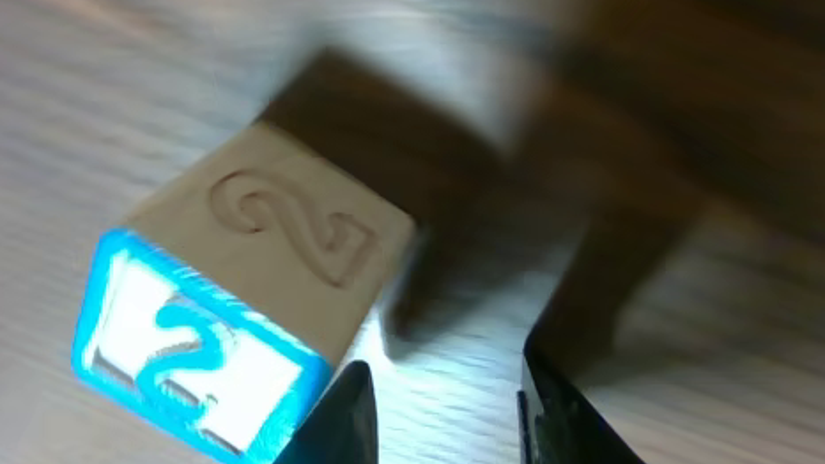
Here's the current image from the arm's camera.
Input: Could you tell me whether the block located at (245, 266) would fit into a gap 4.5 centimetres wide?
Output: Yes
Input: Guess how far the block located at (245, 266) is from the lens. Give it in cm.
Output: Around 7.0 centimetres
